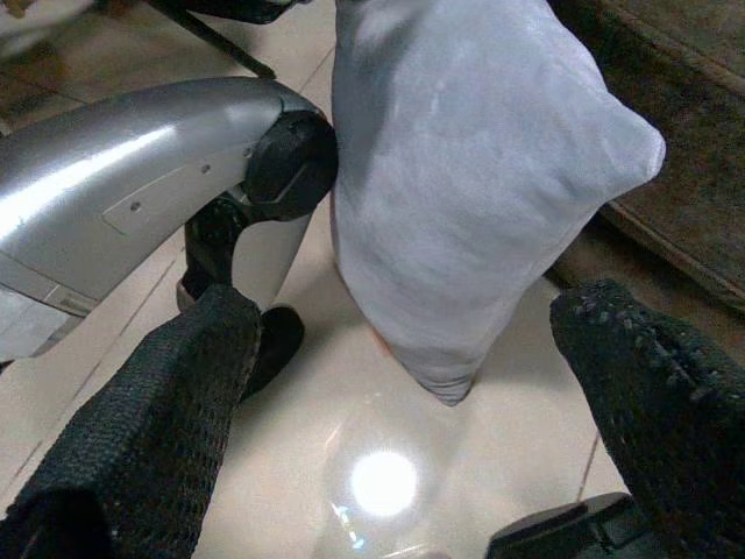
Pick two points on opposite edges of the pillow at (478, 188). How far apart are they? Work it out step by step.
Actual span ≈ 18.7 cm
Edge pixels: (335, 65), (556, 256)
Span in pixels = √((556 − 335)² + (256 − 65)²) = 292 px
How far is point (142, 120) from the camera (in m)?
0.259
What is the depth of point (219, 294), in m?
0.098
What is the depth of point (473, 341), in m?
0.388
